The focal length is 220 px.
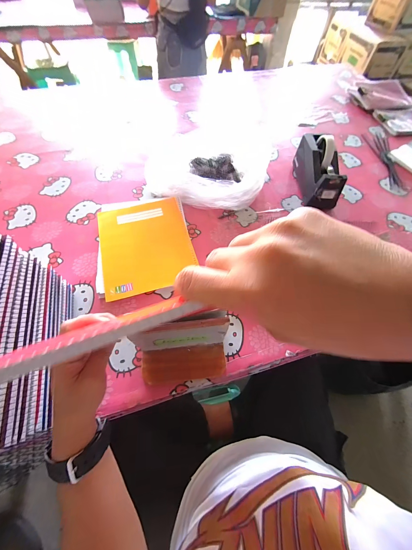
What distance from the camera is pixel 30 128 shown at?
748 millimetres

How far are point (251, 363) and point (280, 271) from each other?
1.129ft

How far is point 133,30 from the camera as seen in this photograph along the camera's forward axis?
1.45 metres

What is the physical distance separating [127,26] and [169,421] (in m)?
2.19

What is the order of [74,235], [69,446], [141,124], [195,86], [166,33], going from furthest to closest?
[166,33], [195,86], [141,124], [74,235], [69,446]

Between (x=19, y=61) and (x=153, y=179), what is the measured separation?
6.962ft

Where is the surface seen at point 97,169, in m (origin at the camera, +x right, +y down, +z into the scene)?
(-0.317, -0.309, 0.641)

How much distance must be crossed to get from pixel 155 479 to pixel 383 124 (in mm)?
1292

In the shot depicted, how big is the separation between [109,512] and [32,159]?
2.786 feet

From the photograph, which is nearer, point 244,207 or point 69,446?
point 69,446

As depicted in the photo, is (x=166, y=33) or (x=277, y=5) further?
(x=277, y=5)

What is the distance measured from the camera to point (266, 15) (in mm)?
1512

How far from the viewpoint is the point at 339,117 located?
0.85 metres

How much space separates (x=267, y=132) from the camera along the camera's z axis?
2.564 ft

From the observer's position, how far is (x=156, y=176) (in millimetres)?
608

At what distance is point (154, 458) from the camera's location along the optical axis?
0.46 m

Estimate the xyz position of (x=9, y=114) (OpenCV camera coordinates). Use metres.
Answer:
(-0.715, -0.581, 0.795)

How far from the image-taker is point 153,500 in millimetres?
422

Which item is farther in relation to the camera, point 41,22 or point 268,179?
point 41,22

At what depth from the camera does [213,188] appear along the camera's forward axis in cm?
56.5

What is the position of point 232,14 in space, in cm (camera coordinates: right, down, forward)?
(17.5, -172.7, 145.4)

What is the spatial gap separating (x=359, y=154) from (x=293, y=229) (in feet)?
2.84

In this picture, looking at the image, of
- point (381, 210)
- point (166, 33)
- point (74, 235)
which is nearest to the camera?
point (74, 235)
